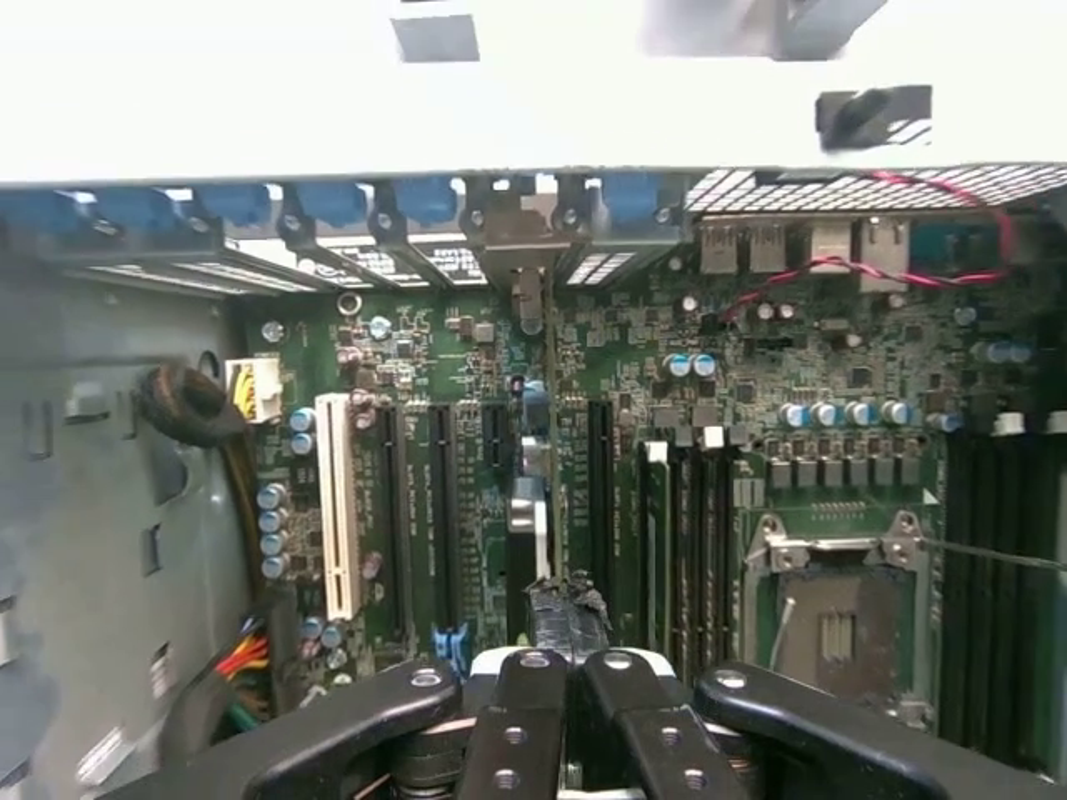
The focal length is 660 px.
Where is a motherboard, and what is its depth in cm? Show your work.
Location: (672, 442)
Edge pixels: (257, 432), (949, 480)
Size in the image = √((949 - 257)² + (480 - 432)²) = 694 px
Actual size ≈ 27.7 cm
Distance from the camera = focal length · actual size / size in the image = 660 · 27.7 / 694 = 26.3 cm
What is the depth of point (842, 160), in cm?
10.5
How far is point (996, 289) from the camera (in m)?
0.26
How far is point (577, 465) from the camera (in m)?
0.26
